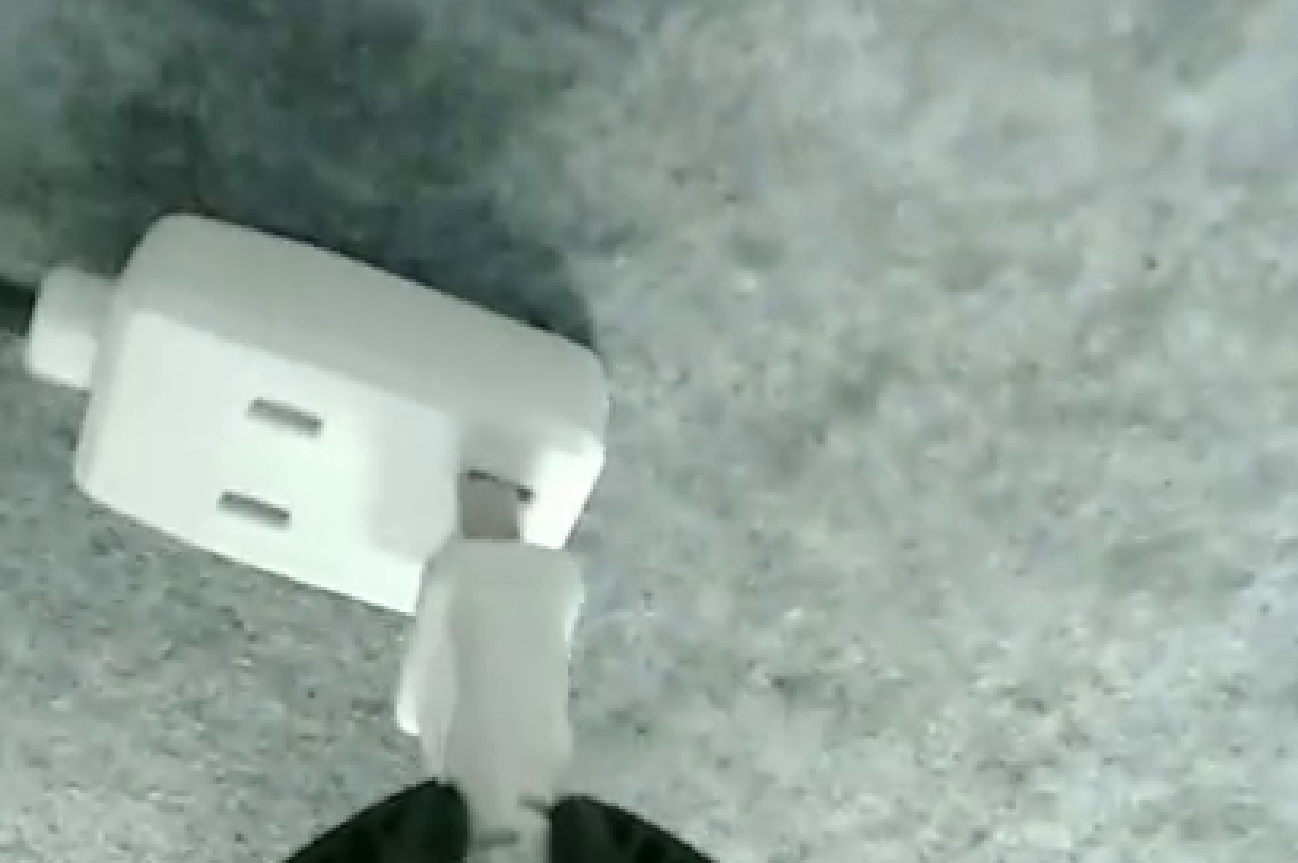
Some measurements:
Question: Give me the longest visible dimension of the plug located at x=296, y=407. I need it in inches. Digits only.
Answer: 2.2

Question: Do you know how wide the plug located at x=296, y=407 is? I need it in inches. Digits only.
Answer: 1.3

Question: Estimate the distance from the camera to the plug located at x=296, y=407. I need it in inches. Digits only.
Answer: 5.4

